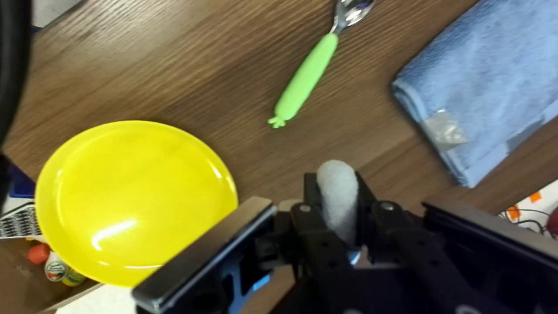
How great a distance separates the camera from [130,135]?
0.297 meters

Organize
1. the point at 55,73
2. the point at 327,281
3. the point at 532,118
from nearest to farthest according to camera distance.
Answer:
the point at 327,281 → the point at 55,73 → the point at 532,118

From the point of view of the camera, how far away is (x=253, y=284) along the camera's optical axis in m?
0.121

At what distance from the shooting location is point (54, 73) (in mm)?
272

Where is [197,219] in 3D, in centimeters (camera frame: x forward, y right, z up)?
(34.4, -8.8, -6.6)

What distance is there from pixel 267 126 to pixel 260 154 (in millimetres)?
31

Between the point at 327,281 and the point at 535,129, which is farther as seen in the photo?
the point at 535,129

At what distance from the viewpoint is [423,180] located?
385 millimetres

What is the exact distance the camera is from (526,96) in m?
0.333

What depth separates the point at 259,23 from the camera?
0.287 m

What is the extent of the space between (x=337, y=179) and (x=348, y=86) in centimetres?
19.7

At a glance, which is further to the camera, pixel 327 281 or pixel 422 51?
pixel 422 51

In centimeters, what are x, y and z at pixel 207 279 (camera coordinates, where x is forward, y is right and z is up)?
(9.3, -2.1, -3.5)

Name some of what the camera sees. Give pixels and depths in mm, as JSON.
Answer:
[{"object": "yellow plate", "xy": [135, 196], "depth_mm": 323}, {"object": "folded blue towel", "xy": [492, 78], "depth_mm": 320}, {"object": "plush toy", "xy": [338, 196], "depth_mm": 146}, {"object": "green-handled spoon", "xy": [307, 78], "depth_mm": 300}]

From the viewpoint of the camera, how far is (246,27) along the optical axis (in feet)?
0.939

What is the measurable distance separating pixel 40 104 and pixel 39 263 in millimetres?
887

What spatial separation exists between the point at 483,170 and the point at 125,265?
41.0 centimetres

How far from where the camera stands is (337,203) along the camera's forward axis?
0.475 ft
